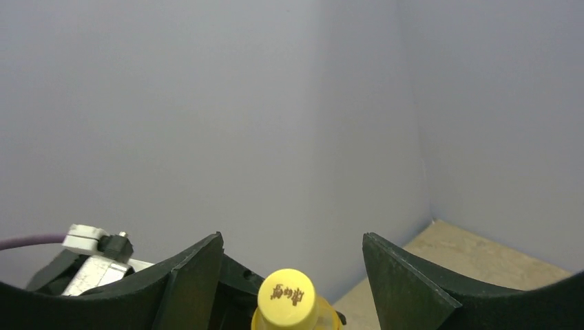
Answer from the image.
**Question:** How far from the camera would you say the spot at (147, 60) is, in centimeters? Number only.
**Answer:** 50.4

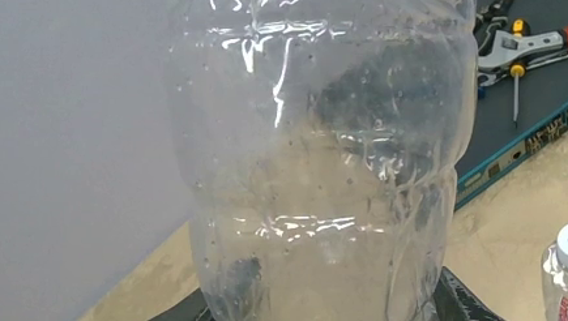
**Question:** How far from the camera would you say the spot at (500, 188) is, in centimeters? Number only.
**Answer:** 64.0

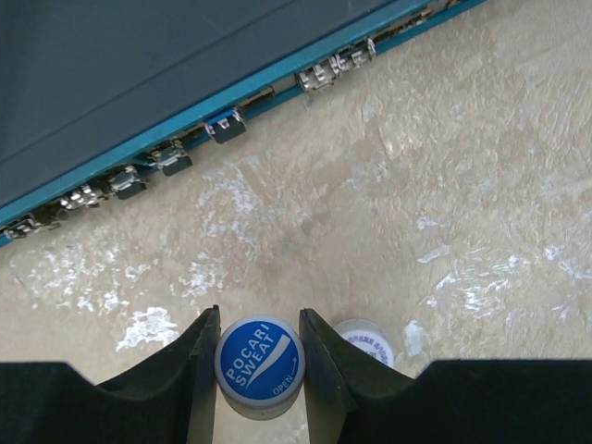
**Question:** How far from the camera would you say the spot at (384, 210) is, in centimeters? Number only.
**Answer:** 18.1

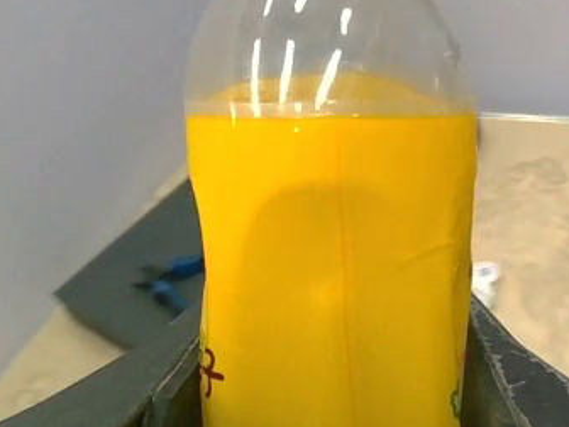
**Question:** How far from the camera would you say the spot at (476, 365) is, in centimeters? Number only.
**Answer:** 10.5

